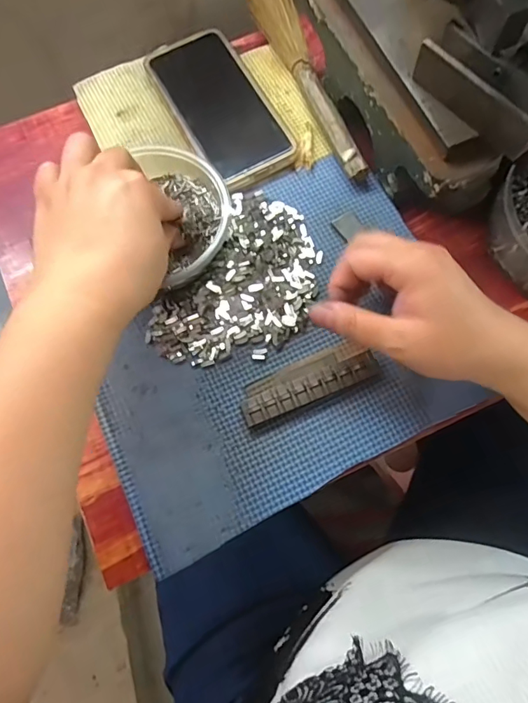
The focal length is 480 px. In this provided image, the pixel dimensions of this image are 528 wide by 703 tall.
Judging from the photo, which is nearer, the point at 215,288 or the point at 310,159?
the point at 215,288

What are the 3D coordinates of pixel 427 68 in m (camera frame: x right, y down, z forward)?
(0.105, -0.182, 0.308)

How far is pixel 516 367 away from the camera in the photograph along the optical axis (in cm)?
27.4

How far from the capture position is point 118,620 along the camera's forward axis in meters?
0.908

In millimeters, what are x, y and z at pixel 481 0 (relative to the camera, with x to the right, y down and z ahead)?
(133, -215, 293)

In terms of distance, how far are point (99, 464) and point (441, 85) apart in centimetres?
34.4

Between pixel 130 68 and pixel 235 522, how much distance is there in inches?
15.98

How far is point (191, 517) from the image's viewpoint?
1.047ft

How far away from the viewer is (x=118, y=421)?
342 mm

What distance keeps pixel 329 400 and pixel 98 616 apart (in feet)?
2.703

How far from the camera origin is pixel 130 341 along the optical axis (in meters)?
0.360

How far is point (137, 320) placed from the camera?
1.196 ft

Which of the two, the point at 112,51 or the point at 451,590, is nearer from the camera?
the point at 451,590

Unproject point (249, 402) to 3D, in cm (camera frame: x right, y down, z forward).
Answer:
(-1.0, 3.5, 32.9)

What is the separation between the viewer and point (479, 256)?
0.380 meters

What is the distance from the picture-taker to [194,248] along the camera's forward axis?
0.349 m

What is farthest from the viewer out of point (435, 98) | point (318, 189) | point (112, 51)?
point (112, 51)

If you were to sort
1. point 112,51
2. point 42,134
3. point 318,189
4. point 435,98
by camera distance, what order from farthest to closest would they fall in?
1. point 112,51
2. point 42,134
3. point 318,189
4. point 435,98

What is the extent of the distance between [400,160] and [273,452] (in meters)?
0.228

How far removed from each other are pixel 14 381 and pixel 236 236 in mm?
200

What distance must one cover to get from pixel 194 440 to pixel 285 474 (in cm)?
6.8

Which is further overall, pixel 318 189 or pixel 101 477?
pixel 318 189

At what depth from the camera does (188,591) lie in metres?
0.480
